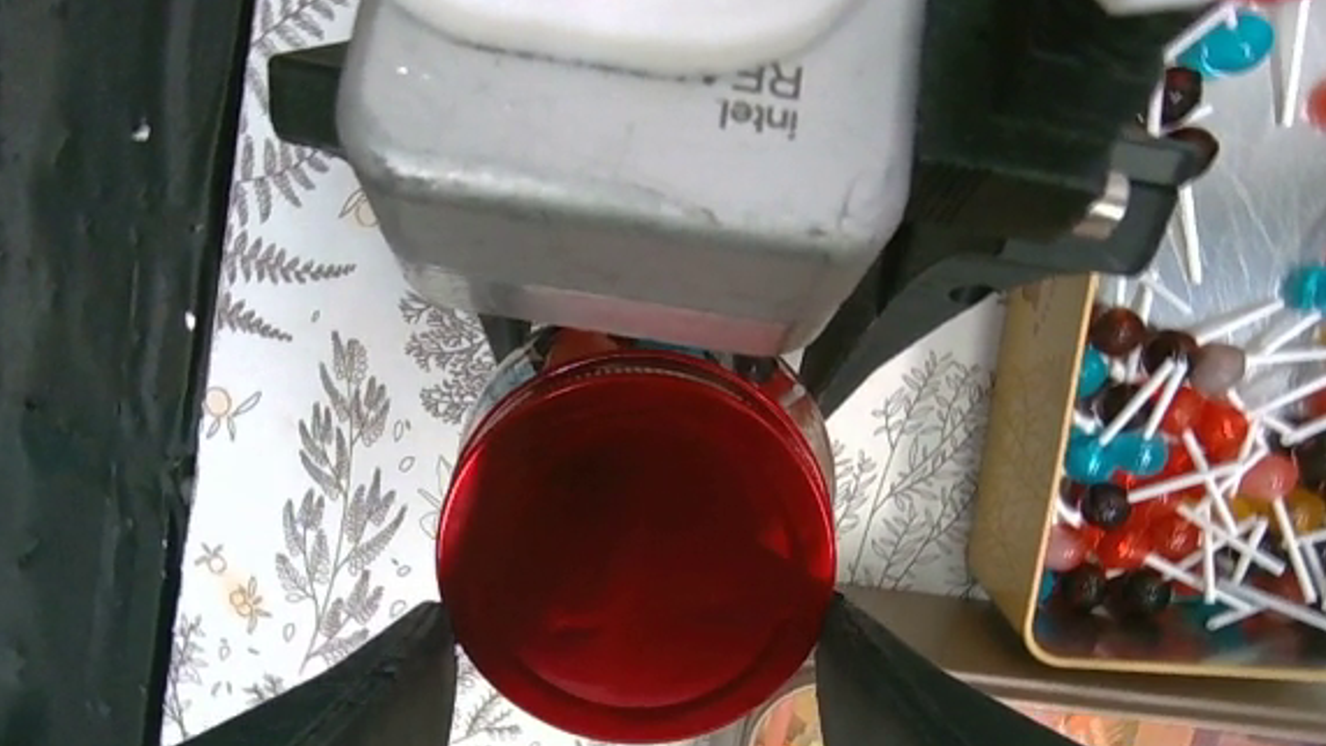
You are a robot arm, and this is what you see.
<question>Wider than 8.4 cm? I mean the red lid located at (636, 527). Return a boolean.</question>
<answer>false</answer>
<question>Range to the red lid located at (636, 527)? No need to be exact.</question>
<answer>14 cm</answer>
